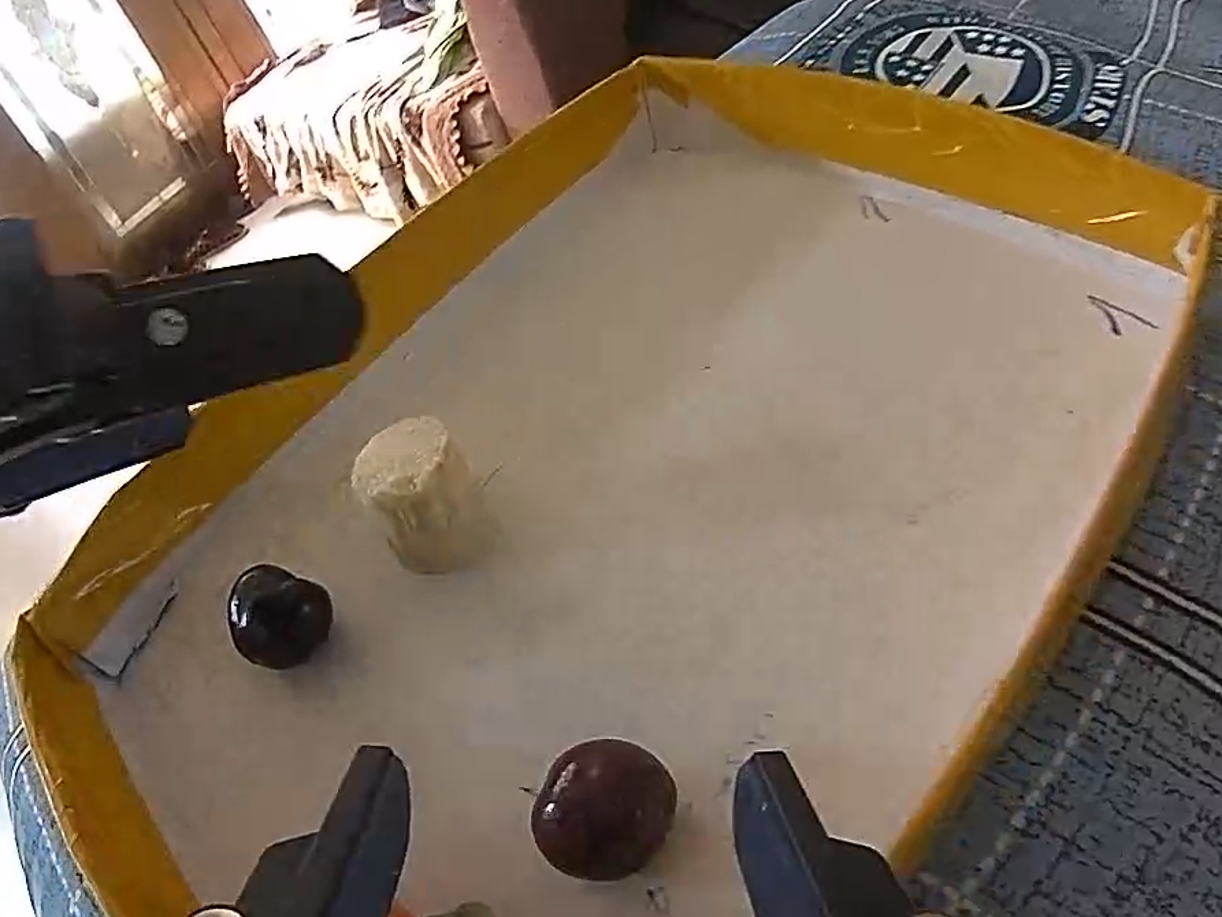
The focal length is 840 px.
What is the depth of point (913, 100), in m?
0.23
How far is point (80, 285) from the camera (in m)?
0.08
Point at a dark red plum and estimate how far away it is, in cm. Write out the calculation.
Position in the image: (605, 806)
Edges: (540, 785), (669, 837)
Span in the image = √((669 - 540)² + (837 - 785)²) = 139 px
Real span ≈ 2.7 cm
Depth = focal length × real span / span in the image = 840 × 2.7 / 139 = 16.3 cm
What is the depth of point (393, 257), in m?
0.27
